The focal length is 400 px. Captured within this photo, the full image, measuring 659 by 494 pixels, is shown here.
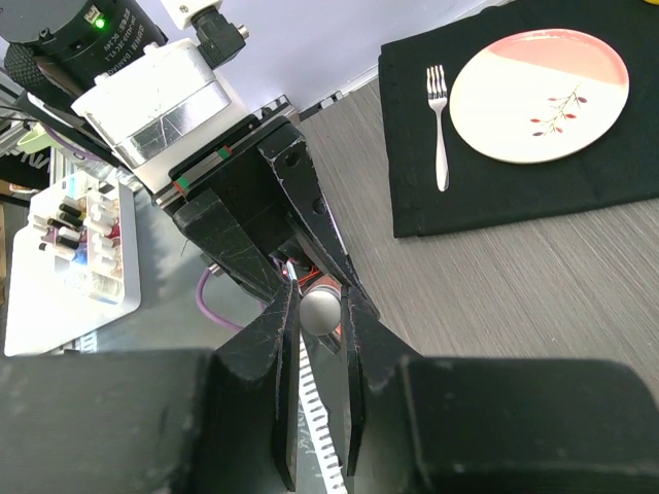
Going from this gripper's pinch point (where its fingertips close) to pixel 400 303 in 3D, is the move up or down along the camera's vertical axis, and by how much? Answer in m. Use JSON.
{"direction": "down", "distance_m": 0.053}

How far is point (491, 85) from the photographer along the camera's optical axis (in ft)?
1.799

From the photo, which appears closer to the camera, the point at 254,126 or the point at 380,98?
the point at 254,126

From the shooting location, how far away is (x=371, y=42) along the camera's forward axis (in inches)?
26.46

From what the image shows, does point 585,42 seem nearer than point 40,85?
No

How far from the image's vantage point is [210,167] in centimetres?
18.1

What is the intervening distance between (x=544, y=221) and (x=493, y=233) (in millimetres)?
58

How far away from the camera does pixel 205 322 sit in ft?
2.004

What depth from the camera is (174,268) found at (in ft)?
2.208

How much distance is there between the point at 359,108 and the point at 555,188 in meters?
0.316

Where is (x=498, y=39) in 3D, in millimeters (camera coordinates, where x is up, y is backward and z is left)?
(299, -577, -243)

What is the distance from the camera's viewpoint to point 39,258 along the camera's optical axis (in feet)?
2.473

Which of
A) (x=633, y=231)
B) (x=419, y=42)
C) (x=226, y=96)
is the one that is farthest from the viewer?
(x=419, y=42)

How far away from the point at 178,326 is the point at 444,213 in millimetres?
432

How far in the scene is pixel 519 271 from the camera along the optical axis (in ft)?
1.532

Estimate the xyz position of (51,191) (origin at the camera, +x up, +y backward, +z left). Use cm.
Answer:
(11.2, -81.6, 57.1)

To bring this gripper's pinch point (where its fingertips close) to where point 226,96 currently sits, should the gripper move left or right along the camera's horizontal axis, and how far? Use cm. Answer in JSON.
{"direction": "left", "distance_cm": 3.3}

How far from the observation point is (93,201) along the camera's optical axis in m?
0.726

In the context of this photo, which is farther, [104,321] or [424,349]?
[104,321]

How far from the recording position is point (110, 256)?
669 millimetres

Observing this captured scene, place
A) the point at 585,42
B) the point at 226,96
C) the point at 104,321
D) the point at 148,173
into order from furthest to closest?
the point at 104,321
the point at 585,42
the point at 148,173
the point at 226,96

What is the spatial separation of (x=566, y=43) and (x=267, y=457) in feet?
2.106

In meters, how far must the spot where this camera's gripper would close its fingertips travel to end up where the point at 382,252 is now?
0.397

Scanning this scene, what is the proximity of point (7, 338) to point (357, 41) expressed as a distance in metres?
0.783

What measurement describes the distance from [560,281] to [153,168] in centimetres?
43.7

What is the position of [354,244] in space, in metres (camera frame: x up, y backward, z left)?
(0.003, -0.561, -0.033)

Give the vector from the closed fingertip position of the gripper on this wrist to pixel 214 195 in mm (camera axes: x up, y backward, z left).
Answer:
(40, -26, 48)
